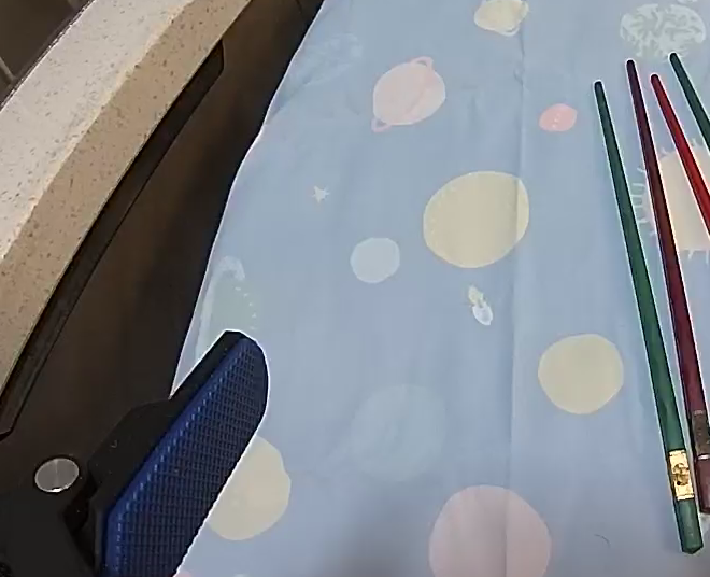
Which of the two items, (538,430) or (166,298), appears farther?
(166,298)

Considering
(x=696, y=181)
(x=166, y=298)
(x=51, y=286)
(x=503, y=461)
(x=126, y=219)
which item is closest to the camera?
(x=503, y=461)

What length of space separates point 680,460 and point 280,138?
0.895ft

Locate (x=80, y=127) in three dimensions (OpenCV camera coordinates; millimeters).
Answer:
(-159, -79, 344)

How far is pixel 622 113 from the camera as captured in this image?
0.31 metres

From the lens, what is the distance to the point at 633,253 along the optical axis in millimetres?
268

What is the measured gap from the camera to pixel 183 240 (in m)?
0.43

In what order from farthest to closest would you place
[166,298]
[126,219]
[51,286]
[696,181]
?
[166,298]
[126,219]
[51,286]
[696,181]

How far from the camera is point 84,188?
13.76 inches

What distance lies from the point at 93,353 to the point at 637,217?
0.31 m

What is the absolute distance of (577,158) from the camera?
0.30 meters

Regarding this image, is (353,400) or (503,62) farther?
(503,62)

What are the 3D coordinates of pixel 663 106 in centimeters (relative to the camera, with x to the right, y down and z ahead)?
(15.5, -9.0, 29.9)

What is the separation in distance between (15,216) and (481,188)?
0.25 meters

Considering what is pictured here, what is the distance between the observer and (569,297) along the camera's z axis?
10.67 inches

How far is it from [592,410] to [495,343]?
0.164 feet

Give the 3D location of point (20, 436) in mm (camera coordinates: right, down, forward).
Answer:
(-188, 90, 330)

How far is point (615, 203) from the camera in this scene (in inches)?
11.20

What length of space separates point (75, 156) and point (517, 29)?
0.27m

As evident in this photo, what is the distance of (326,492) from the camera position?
0.27 m

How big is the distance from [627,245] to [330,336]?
138 millimetres

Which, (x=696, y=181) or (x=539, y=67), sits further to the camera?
(x=539, y=67)

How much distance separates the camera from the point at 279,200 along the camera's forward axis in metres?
0.35
